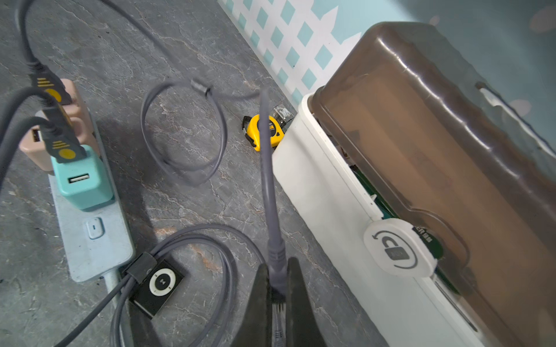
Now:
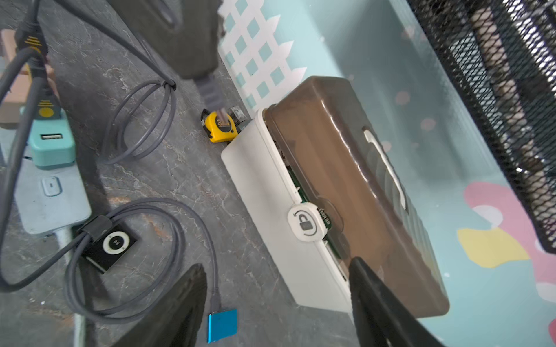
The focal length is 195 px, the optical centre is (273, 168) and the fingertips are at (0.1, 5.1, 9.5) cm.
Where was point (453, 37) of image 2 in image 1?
out of view
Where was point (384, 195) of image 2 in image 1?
out of view
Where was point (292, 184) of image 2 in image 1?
[363, 192]
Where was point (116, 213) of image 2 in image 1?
[161, 247]
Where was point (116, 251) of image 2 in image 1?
[163, 292]
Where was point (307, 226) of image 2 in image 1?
[399, 255]
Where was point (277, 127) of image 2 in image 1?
[331, 116]
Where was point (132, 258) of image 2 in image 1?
[181, 296]
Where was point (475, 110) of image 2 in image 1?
out of view
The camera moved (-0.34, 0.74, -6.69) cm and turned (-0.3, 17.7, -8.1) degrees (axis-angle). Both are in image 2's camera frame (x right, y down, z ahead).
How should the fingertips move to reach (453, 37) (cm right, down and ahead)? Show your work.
In image 1: out of view, so can't triangulate
Depth by eye: about 16.8 cm
Right of the camera: about 15.6 cm
Down from the camera: about -10.5 cm
From the fingertips = (right, down, depth) - fingertips = (15.6, -10.5, 16.8) - (0.1, 5.1, 9.5) = (15.5, -15.6, 7.3) cm
Would closing now pinch that exact spot? no
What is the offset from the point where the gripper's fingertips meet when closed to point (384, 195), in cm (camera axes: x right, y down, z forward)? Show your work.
In image 1: out of view, so can't triangulate
Depth by eye: about 23.3 cm
Right of the camera = (x - centre x) * depth / focal length = (384 - 273) * 23.3 / 195 = 13.3 cm
Down from the camera = (y - centre y) * depth / focal length = (195 - 168) * 23.3 / 195 = 3.2 cm
From the fingertips = (right, down, depth) - fingertips = (13.3, 3.2, 23.3) - (0.1, 5.1, 9.5) = (13.2, -1.9, 13.8) cm
Would closing now pinch that exact spot? no
